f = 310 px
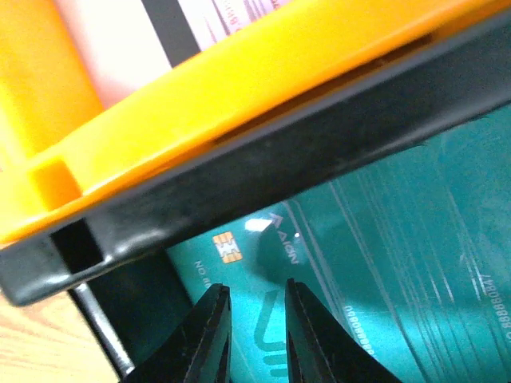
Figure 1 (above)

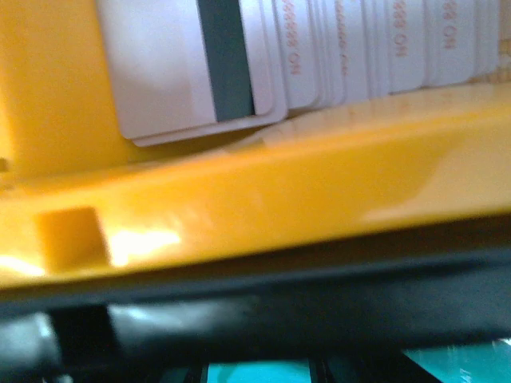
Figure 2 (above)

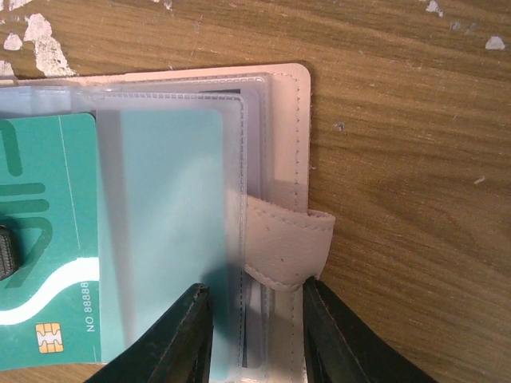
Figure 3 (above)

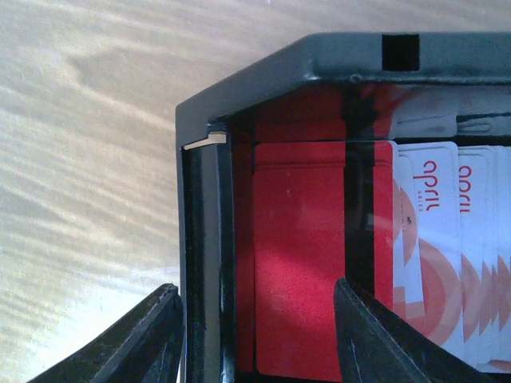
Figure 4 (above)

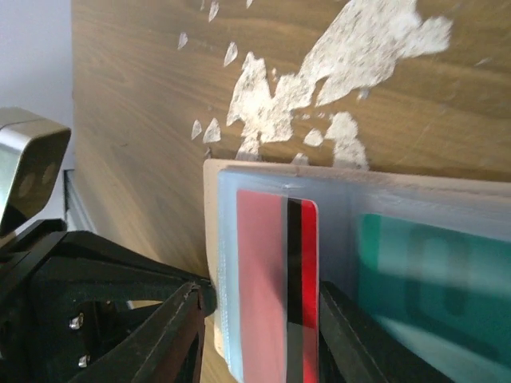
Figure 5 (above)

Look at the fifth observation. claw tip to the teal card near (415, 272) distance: 5 cm
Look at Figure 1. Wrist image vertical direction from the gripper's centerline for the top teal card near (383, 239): up
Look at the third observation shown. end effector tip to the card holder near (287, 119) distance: 5 cm
